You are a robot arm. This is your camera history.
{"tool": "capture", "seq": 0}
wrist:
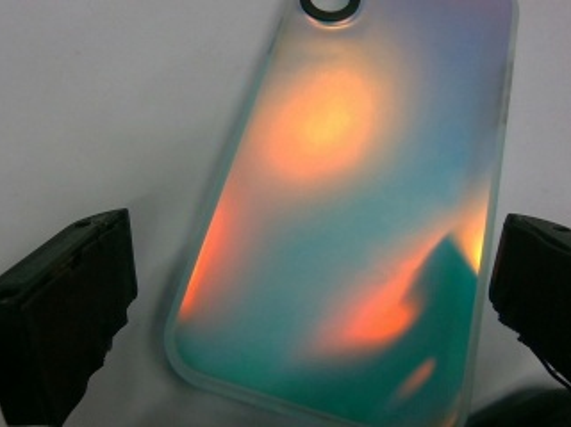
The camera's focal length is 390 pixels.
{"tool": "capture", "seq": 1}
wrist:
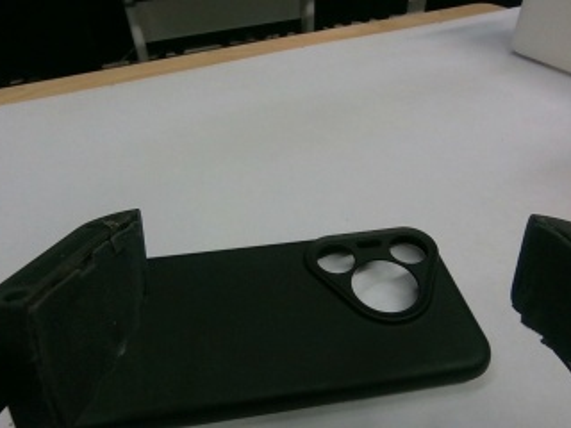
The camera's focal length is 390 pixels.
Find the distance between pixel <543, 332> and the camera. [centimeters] about 8.0 cm
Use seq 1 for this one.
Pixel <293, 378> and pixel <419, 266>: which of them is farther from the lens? pixel <419, 266>
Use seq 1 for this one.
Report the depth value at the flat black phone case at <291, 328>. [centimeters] about 15.6 cm
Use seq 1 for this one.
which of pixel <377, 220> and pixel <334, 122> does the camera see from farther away pixel <334, 122>
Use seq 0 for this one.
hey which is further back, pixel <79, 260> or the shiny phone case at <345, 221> the shiny phone case at <345, 221>
